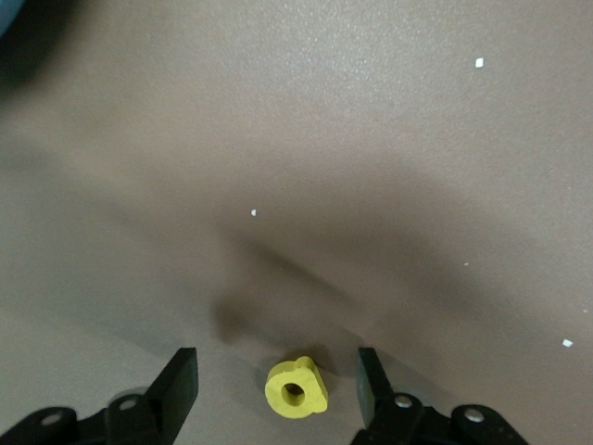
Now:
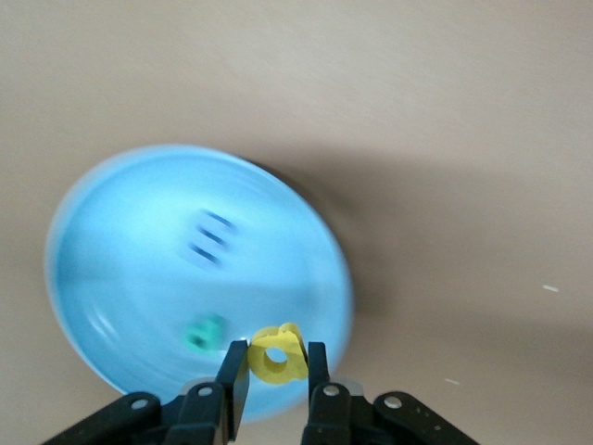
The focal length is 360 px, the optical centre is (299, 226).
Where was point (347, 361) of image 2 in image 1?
[76, 104]
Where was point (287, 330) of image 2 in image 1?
moved
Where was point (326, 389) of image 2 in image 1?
on the gripper
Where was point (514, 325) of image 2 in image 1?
[386, 128]
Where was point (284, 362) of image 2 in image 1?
moved
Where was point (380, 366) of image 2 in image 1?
[130, 136]
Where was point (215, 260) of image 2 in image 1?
out of view
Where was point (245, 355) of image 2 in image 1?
on the gripper
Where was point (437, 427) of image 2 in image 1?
on the gripper
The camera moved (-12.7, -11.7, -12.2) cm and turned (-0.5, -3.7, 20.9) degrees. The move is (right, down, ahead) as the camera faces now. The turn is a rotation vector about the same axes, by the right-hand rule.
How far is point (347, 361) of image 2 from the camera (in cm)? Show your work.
In image 1: (76, 104)
Lens distortion: small
Corrected for the turn = (76, 104) rotated by (0.5, 3.7, -20.9) degrees = (78, 186)
Shift in x = 78 - 347 = -269 px
Pixels from centre = 78 - 299 = -221 px
Depth = (focal length · move right - pixels from centre · move ahead) / shift = (360 · (-12.7) - (-221) · (-12.2)) / (-269) = (-4572 - 2696.2) / (-269) = -7268.2 / (-269) = 27.0 cm
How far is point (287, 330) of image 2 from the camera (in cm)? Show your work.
In image 1: it moved, so can't triangulate
Depth by eye ≈ 15.3 cm
